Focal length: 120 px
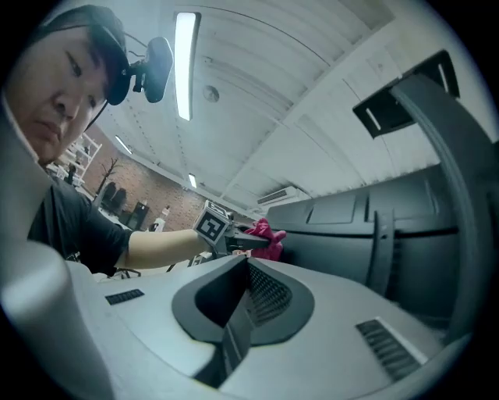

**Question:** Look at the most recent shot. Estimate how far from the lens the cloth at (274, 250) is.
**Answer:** About 0.30m.

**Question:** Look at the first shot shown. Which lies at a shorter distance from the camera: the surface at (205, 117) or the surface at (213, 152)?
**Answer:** The surface at (205, 117).

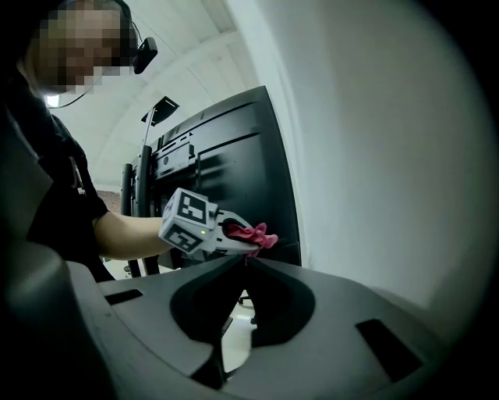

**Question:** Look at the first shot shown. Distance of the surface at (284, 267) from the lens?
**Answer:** About 0.09m.

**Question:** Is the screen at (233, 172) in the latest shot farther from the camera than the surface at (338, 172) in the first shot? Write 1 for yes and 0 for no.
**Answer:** 0

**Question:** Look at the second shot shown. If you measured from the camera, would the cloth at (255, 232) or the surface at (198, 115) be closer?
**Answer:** The cloth at (255, 232).

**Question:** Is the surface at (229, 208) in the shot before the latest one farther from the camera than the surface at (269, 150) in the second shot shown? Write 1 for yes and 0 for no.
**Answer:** 1

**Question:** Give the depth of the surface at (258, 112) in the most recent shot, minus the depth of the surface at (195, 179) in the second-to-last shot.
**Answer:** -2.75m.

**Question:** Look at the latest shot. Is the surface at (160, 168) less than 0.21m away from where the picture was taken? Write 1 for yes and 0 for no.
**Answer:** 0

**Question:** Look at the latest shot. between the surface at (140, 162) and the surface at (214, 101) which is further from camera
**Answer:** The surface at (214, 101).

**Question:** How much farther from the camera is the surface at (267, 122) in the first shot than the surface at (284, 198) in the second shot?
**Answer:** 1.00m.

